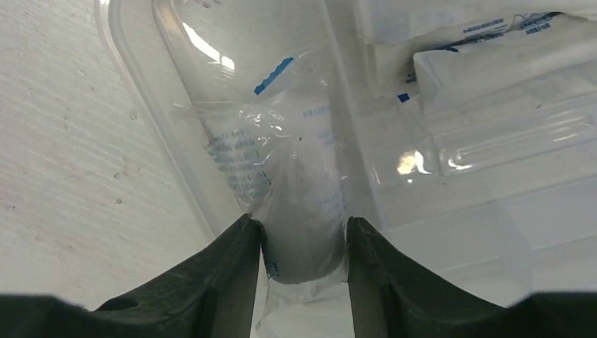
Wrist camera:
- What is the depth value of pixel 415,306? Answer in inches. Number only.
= 2.7
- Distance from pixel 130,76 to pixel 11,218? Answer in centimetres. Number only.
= 8.2
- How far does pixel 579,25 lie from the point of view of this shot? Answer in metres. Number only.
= 0.118
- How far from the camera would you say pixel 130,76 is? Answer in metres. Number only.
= 0.145
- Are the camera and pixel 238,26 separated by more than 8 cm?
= yes
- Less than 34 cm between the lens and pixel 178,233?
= yes
